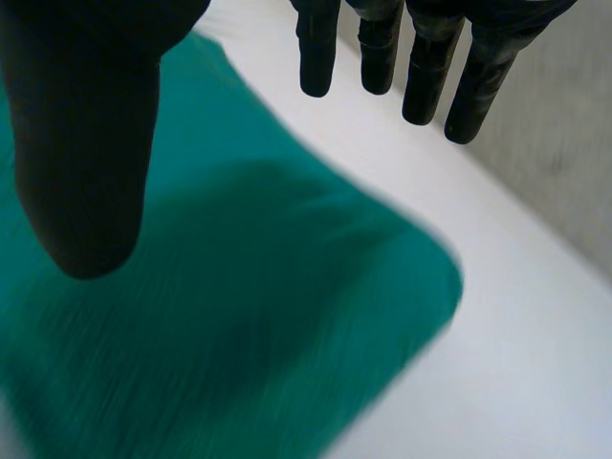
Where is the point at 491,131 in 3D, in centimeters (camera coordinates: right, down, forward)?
(29.3, -14.7, 58.0)

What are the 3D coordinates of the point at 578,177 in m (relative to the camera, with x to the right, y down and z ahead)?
(0.388, -0.069, 0.526)

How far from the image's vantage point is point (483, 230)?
46.6cm

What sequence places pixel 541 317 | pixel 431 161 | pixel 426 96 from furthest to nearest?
pixel 431 161 → pixel 541 317 → pixel 426 96

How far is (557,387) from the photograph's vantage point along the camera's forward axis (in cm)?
33.7

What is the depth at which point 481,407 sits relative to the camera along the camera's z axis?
0.294 m

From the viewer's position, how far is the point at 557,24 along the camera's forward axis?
0.509 metres

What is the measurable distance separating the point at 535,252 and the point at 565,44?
28.7cm

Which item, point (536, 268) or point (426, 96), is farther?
point (536, 268)

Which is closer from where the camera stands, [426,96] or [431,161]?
[426,96]

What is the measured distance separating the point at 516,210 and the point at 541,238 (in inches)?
2.16

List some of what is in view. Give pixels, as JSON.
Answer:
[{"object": "towel", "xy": [240, 316]}]

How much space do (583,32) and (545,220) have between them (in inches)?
10.10

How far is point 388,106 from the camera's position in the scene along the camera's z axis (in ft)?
2.013

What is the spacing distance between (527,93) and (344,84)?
26.8cm

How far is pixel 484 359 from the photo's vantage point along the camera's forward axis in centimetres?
32.6

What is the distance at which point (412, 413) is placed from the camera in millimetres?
272

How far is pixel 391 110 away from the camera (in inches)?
23.95
